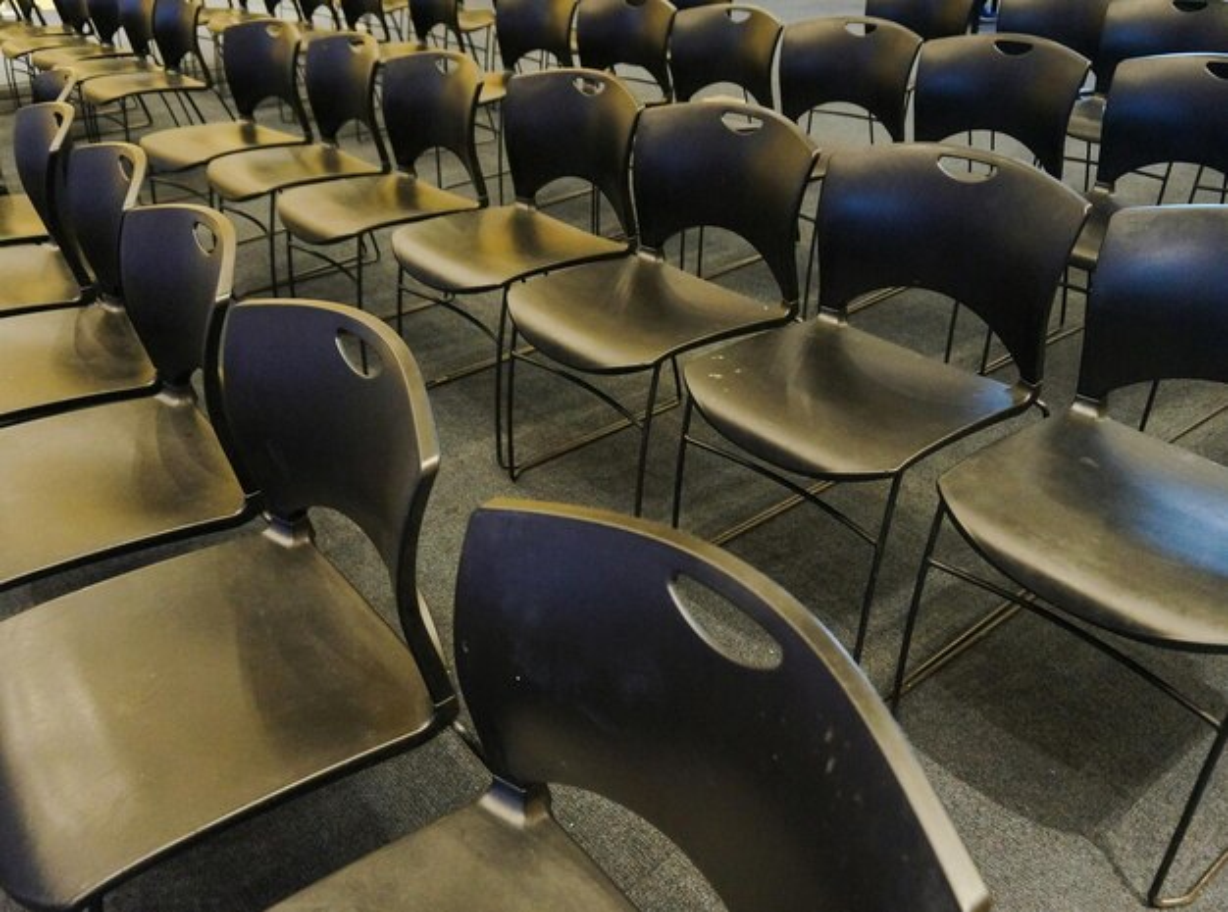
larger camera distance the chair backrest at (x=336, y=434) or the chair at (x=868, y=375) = The chair
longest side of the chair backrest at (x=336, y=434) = 0.48 meters
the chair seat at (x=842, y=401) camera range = 1.99 meters
